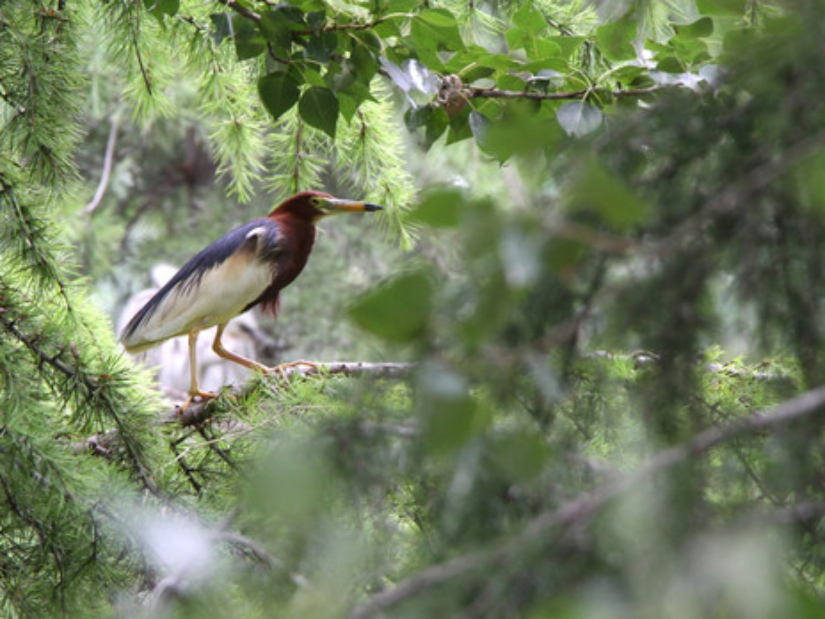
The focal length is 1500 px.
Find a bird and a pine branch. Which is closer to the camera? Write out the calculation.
Bird: at (235, 281), depth: about 179.6 cm
Pine branch: at (304, 370), depth: about 156.8 cm
Comparison: 156.8 < 179.6
Answer: pine branch
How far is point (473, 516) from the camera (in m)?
0.942
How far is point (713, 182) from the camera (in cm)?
95.2
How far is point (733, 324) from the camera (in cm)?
95.1
